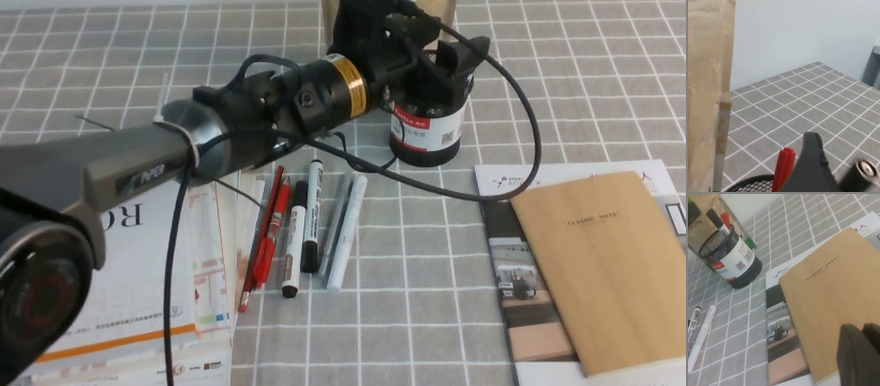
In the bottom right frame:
> the pen holder @ [730, 257] how wide
Report lengths in centimeters.
7.6 centimetres
> How long do you think the pen holder @ [730, 257] is, in centimeters?
12.0 centimetres
